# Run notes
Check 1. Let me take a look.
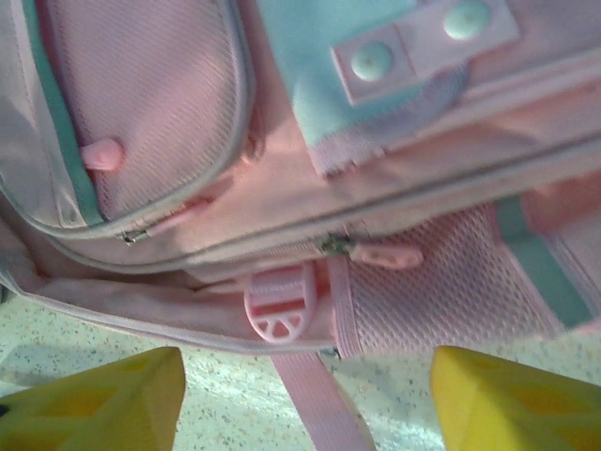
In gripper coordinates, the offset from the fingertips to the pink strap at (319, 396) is 0 inches to the right, 4 inches down and 3 inches forward.
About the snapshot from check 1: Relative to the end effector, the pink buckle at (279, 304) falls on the left.
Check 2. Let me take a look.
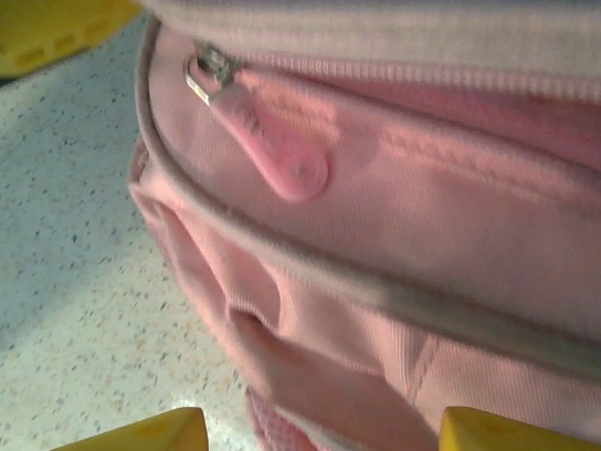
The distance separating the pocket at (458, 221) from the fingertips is 2 inches.
